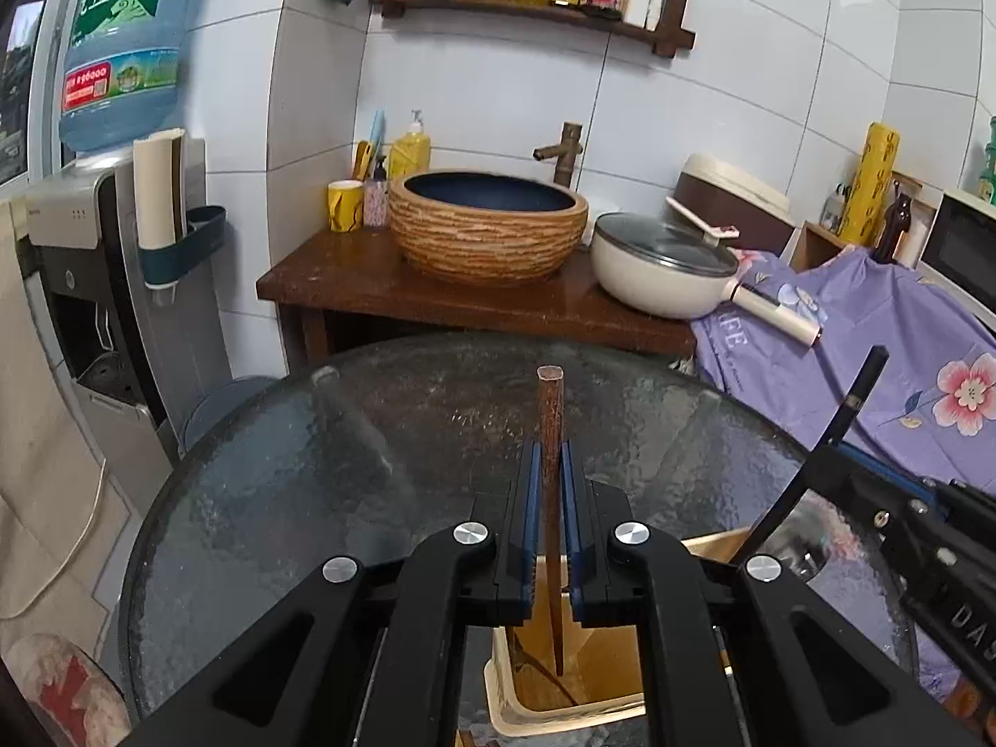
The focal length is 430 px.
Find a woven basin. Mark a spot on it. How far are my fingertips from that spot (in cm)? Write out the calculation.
Where the fingertips would meet: pixel (552, 453), depth ≈ 13.1 cm
Woven basin: pixel (463, 227), depth ≈ 62.6 cm
Ahead = object depth − fingertip depth = 62.6 − 13.1 = 49.5 cm
Right of the fingertips ≈ -13.7 cm
Down from the fingertips ≈ -21.1 cm
Distance = √(ahead² + right² + down²) = √(49.5² + (-13.7)² + (-21.1)²) = 55.5 cm
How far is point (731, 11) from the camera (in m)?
0.762
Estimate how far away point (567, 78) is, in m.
0.870
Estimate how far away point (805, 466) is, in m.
0.134
